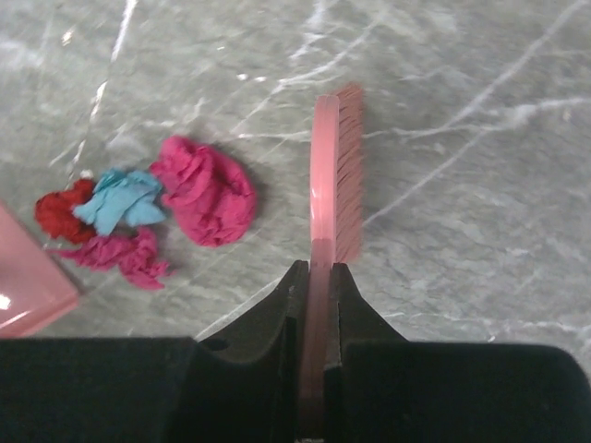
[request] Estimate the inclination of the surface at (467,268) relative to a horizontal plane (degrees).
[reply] 0°.
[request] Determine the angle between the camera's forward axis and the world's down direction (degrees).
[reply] 25°.
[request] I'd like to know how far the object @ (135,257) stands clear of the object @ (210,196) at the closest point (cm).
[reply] 2 cm.
